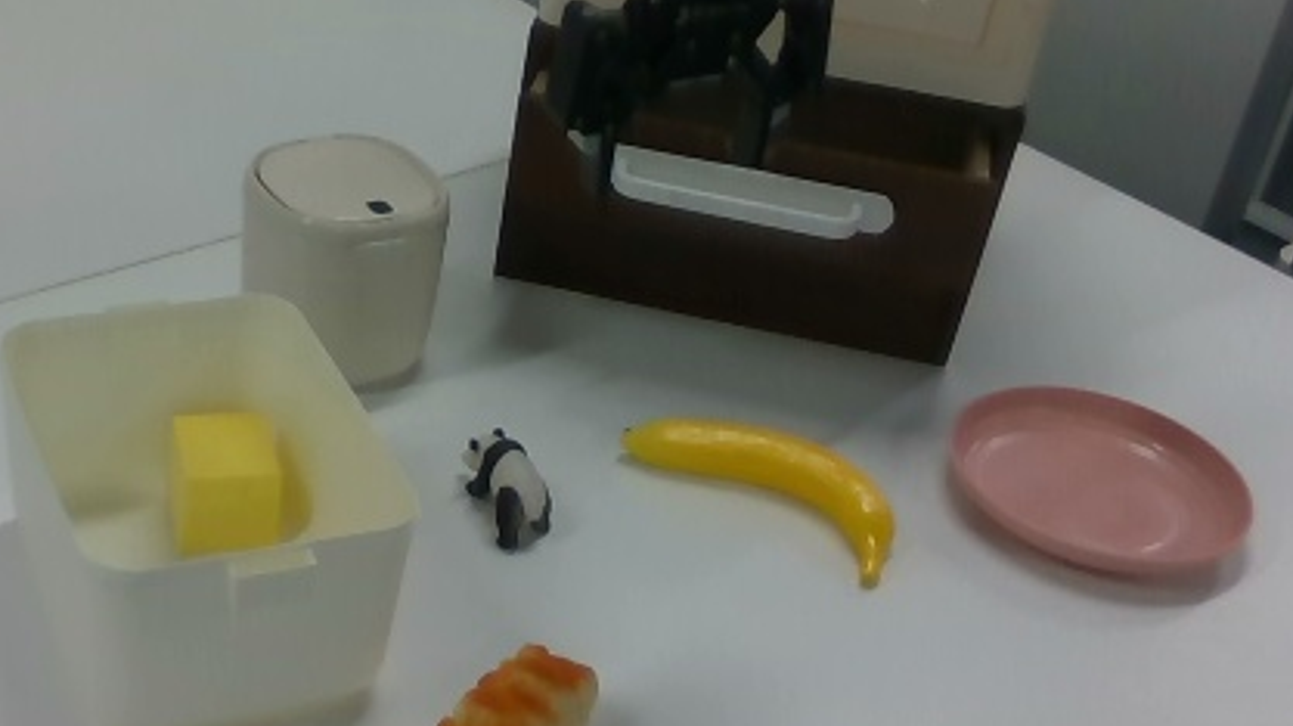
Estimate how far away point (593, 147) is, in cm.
97.0
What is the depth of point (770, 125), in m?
1.000
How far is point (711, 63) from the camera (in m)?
0.959
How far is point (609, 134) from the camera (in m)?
0.964
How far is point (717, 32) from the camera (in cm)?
94.8
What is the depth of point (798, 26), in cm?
97.7
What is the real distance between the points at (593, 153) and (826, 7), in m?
0.139
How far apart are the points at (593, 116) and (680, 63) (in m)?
0.050
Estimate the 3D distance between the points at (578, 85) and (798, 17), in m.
0.126
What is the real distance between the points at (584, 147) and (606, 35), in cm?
7.3
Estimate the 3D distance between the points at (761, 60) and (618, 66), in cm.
7.3
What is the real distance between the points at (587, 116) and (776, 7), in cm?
11.1
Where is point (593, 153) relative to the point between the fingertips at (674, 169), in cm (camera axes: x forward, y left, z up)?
-3.5, 4.7, 0.4
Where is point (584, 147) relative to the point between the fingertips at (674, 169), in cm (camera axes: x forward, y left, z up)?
-3.0, 5.1, 0.8
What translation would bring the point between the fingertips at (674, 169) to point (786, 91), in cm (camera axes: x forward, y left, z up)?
-2.1, -5.5, 3.8
